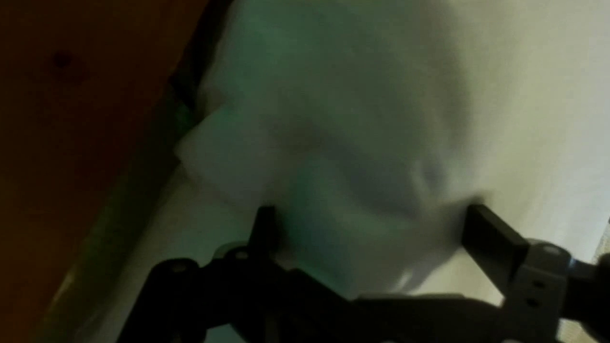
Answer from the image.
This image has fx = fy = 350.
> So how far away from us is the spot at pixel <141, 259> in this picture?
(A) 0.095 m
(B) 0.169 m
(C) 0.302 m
B
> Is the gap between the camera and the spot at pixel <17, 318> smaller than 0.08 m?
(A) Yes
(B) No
B
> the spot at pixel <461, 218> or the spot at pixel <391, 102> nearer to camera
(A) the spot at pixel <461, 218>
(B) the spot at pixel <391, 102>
B
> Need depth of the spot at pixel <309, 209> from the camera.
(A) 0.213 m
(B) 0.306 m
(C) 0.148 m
C
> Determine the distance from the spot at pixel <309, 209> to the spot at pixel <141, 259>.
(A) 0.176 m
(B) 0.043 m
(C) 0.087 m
C
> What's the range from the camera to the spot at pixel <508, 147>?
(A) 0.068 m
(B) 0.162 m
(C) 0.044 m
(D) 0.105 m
B
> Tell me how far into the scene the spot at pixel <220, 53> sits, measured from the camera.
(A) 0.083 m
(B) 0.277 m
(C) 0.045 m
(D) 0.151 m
D
